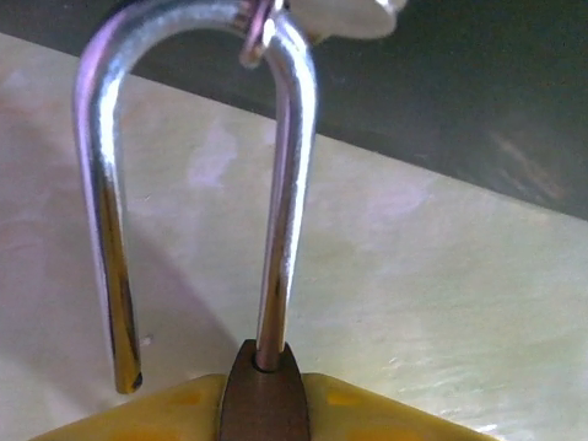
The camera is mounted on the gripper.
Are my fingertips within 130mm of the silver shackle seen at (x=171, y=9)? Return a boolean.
true
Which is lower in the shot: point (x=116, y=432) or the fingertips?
point (x=116, y=432)
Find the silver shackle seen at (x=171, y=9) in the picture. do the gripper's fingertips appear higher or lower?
lower
